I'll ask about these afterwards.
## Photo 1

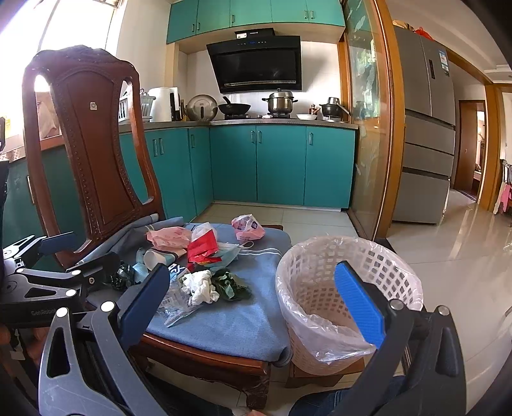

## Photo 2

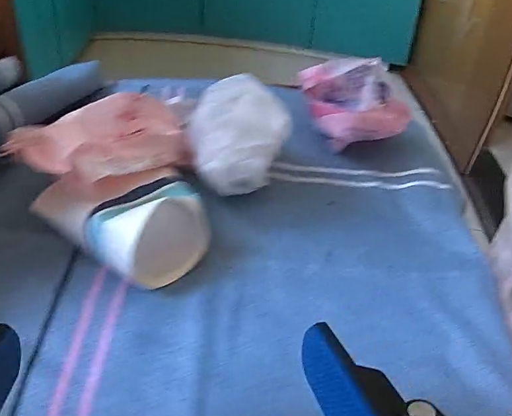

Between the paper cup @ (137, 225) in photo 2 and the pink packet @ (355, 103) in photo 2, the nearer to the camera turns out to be the paper cup.
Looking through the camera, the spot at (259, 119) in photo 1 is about 1.50 meters away.
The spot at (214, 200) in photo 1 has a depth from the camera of 1.88 meters.
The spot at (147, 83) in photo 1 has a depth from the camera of 1.35 meters.
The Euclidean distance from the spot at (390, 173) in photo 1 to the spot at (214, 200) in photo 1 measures 1.51 meters.
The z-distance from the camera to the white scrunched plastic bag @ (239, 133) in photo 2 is 0.24 meters.
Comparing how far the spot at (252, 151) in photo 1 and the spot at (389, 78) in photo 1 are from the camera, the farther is the spot at (252, 151) in photo 1.
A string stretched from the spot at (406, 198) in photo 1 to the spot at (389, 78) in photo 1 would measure 1.04 meters.
